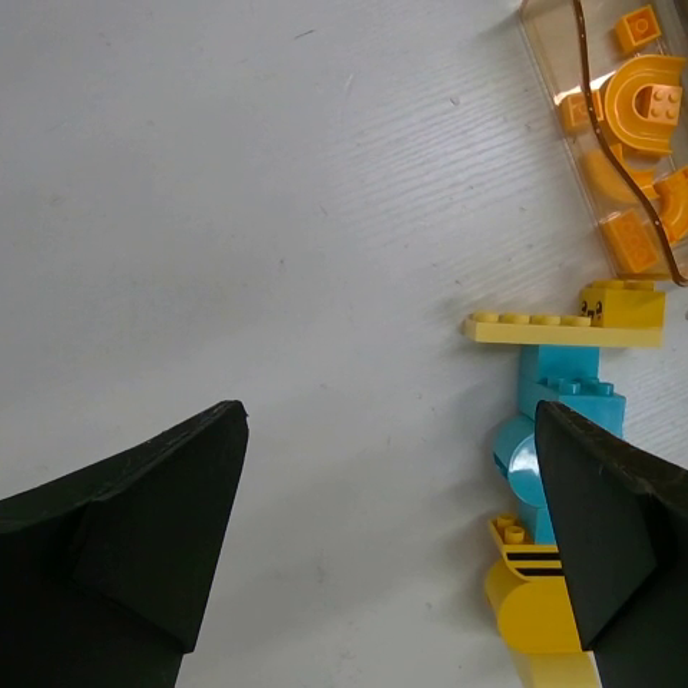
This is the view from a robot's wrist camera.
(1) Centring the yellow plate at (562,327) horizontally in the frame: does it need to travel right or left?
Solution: left
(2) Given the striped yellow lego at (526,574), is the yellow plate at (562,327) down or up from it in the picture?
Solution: up
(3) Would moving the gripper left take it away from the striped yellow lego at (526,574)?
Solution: yes
